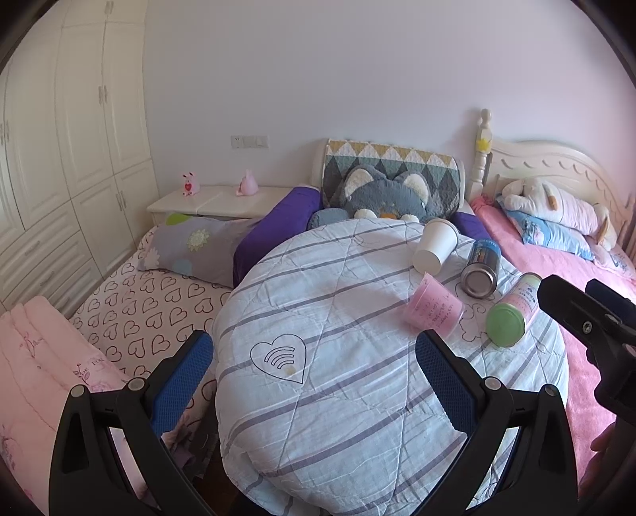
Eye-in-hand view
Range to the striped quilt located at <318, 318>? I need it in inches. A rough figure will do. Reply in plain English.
From the viewpoint of this photo, the striped quilt located at <318, 318> is 12 in away.
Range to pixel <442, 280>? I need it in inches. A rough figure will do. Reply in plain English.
From the viewpoint of this photo, pixel <442, 280> is 15 in away.
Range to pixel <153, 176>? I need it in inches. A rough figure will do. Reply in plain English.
From the viewpoint of this photo, pixel <153, 176> is 64 in away.
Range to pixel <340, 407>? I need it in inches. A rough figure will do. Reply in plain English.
From the viewpoint of this photo, pixel <340, 407> is 8 in away.
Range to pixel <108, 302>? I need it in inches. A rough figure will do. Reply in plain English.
From the viewpoint of this photo, pixel <108, 302> is 35 in away.
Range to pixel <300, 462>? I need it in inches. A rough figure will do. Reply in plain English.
From the viewpoint of this photo, pixel <300, 462> is 6 in away.
